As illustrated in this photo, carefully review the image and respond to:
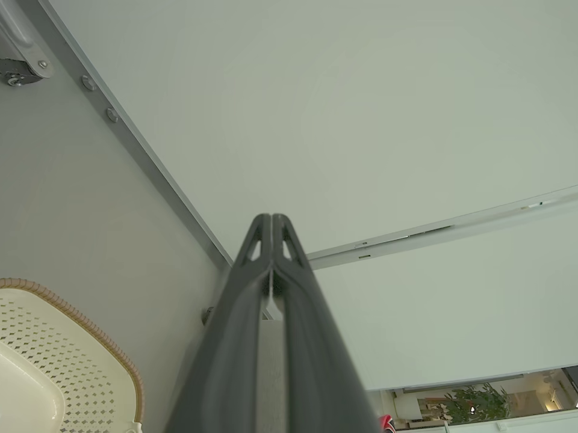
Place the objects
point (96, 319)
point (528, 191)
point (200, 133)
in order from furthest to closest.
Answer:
point (528, 191) → point (200, 133) → point (96, 319)

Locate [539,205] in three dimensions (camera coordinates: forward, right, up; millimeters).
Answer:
(754, 608, 27)

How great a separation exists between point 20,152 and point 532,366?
5.858 feet

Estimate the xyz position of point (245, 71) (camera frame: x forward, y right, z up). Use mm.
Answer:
(565, -84, 284)

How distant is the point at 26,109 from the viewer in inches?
18.47

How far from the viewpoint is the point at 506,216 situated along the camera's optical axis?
78.2 centimetres

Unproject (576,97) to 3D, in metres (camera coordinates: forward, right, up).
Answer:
(0.586, 0.557, 0.231)

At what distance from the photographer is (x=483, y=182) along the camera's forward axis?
726 mm

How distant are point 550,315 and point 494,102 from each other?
0.837m

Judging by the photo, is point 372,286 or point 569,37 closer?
point 569,37

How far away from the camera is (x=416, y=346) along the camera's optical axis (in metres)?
1.168

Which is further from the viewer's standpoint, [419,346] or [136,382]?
[419,346]

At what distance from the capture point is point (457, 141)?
0.661m

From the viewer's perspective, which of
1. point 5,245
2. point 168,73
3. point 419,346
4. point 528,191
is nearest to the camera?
point 5,245

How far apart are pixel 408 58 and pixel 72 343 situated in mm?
707

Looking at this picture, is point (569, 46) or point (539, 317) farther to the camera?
point (539, 317)

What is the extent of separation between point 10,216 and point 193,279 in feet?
1.532

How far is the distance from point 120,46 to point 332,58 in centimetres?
40.7

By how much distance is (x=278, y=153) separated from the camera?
0.679m

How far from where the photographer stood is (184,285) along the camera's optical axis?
76.5 centimetres

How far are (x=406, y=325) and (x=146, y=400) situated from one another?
86.9cm

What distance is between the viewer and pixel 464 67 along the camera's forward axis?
56.3cm

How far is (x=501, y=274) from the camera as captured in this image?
910mm
